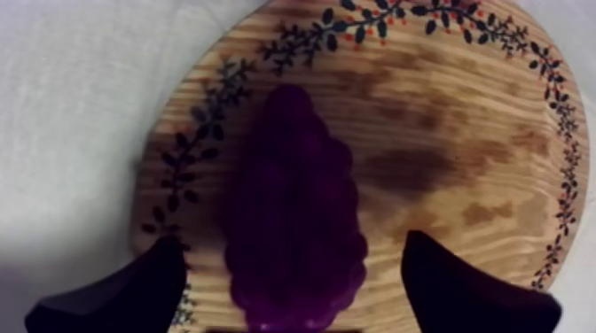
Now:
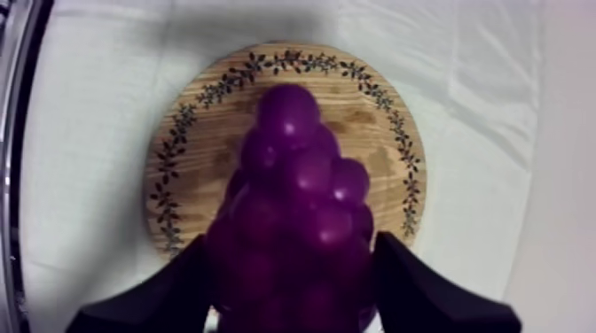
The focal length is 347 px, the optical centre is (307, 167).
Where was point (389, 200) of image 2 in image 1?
[523, 269]
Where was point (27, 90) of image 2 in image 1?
out of view
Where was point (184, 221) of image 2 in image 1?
[199, 275]
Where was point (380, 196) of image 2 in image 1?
[516, 261]
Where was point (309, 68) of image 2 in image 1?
[486, 39]
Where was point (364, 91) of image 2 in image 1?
[550, 102]
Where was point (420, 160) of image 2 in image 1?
[575, 220]
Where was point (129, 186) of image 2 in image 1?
[109, 198]
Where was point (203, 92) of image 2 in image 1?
[276, 39]
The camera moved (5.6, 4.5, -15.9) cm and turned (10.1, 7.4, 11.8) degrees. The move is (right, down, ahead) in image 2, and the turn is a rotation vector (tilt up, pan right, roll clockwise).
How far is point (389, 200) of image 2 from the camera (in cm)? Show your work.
Same point in image 1: (523, 269)
Lens distortion: too large to triangulate
Estimated depth: about 37.6 cm
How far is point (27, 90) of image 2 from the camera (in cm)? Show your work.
Same point in image 1: out of view, so can't triangulate
Estimated depth: about 24.4 cm
